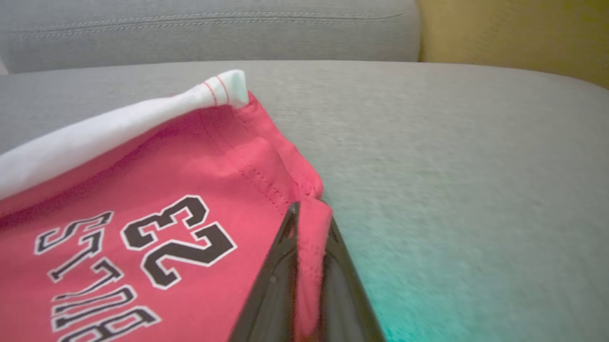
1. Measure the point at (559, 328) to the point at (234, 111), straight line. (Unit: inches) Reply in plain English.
The actual distance between the point at (559, 328) and the point at (234, 111) is close to 7.3 inches.
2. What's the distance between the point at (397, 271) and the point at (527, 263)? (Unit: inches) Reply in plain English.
Taking depth into account, the point at (397, 271) and the point at (527, 263) are 2.4 inches apart.
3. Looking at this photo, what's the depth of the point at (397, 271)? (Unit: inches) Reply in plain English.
The estimated depth of the point at (397, 271) from the camera is 3.9 inches.
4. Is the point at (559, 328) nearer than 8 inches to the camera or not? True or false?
true
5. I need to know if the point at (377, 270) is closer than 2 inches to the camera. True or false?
false
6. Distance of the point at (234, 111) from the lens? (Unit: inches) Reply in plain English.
The point at (234, 111) is at a depth of 5.3 inches.
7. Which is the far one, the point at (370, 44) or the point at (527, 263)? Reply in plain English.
Of the two, the point at (370, 44) and the point at (527, 263), the farther is the point at (370, 44).
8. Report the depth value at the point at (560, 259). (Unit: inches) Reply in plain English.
The point at (560, 259) appears at a camera distance of 4.1 inches.
